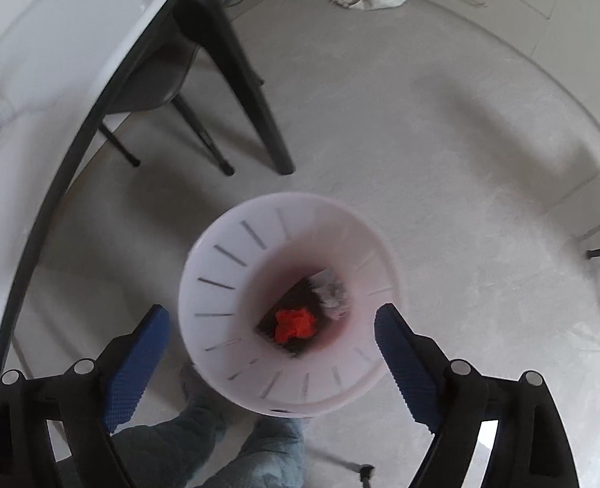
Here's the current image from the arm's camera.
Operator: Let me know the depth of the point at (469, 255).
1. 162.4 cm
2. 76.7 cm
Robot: 2. 76.7 cm
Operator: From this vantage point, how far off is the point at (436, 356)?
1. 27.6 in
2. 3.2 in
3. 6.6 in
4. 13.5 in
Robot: 2. 3.2 in
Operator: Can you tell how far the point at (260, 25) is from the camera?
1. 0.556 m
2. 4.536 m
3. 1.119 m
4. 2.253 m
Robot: 3. 1.119 m
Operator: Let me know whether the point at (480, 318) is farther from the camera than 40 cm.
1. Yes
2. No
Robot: 1. Yes
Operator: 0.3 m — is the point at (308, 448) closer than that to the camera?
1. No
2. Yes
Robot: 1. No
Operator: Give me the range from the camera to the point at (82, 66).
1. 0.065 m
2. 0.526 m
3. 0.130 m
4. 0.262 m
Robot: 3. 0.130 m
